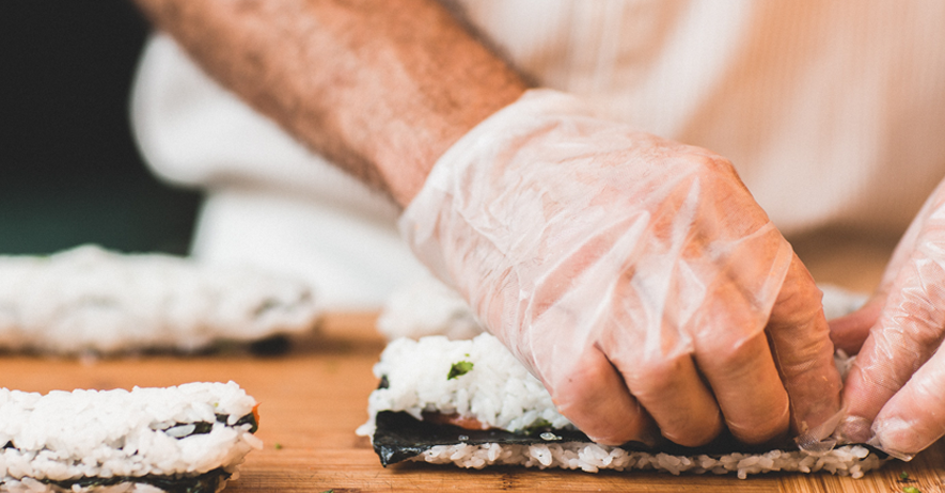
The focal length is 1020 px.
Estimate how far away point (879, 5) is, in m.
0.484
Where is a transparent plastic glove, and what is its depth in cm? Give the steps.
Location: (628, 275)
Endpoints: (445, 154), (833, 413)
Apparent span = √((833 − 445)² + (413 − 154)²) = 467 px
Physical span ≈ 14.8 cm
Depth = focal length × physical span ÷ apparent span = 1020 × 14.8 ÷ 467 = 32.3 cm
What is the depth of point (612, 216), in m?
0.327
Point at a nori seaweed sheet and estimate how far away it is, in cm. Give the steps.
Location: (425, 436)
Endpoints: (374, 436), (882, 454)
Apparent span = √((882 − 374)² + (454 − 436)²) = 508 px
Physical span ≈ 17.7 cm
Depth = focal length × physical span ÷ apparent span = 1020 × 17.7 ÷ 508 = 35.5 cm
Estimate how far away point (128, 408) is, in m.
0.320
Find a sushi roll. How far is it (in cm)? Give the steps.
Location: (529, 424)
Endpoints: (375, 394), (883, 462)
Apparent span = √((883 − 375)² + (462 − 394)²) = 513 px
Physical span ≈ 18.2 cm
Depth = focal length × physical span ÷ apparent span = 1020 × 18.2 ÷ 513 = 36.2 cm
